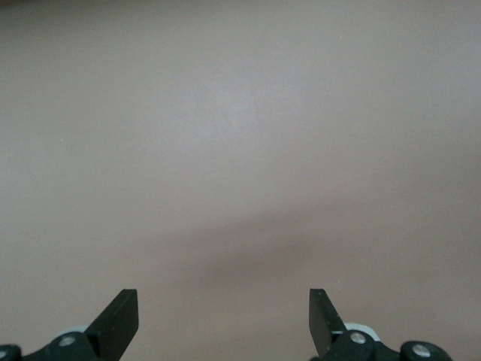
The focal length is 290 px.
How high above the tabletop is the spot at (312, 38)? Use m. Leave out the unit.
0.000
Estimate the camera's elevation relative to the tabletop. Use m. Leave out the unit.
0.569
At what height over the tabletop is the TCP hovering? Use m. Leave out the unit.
0.411
